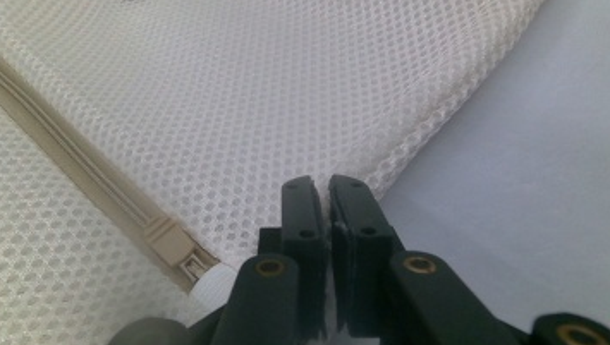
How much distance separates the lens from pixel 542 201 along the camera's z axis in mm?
142

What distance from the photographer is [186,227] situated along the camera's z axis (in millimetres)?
135

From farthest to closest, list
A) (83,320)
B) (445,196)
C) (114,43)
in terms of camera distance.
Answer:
(114,43), (445,196), (83,320)

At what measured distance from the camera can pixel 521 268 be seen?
130 mm

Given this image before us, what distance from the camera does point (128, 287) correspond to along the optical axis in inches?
4.58

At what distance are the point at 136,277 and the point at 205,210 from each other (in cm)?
3.4

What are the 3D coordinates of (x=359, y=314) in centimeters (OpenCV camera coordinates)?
(1.1, 3.0, 7.8)

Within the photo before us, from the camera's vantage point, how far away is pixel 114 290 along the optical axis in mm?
115

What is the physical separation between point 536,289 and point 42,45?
0.876 ft

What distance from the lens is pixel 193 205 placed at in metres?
0.14

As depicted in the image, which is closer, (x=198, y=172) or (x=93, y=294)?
(x=93, y=294)

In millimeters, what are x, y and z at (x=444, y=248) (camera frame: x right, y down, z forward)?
(50, 28, 137)

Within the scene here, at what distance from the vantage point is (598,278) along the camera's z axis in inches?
4.95

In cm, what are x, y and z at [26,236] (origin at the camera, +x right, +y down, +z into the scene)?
(-10.4, 2.4, 13.3)

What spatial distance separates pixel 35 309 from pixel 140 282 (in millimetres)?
32

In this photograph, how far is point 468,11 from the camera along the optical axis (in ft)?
0.62

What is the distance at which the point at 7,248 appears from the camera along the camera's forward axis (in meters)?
0.13

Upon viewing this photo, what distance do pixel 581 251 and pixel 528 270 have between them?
0.02m

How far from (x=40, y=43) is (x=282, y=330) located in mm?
235

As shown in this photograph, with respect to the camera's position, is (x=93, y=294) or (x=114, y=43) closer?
(x=93, y=294)

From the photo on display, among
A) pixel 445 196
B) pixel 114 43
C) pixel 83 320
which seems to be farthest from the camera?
pixel 114 43

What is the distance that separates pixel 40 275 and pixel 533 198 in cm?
17.8

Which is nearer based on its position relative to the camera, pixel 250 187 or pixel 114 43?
pixel 250 187
